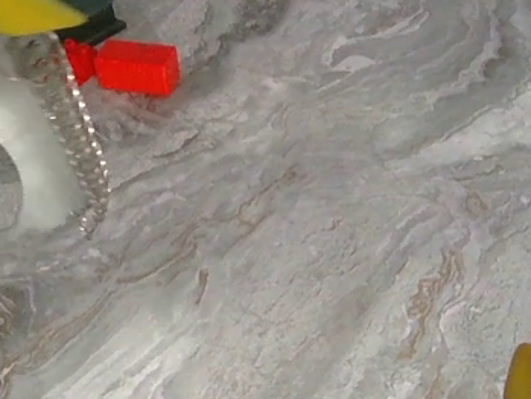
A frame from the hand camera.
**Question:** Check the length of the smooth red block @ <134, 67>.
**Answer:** 2.6 inches

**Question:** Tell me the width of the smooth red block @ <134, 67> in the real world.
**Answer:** 1.6 inches

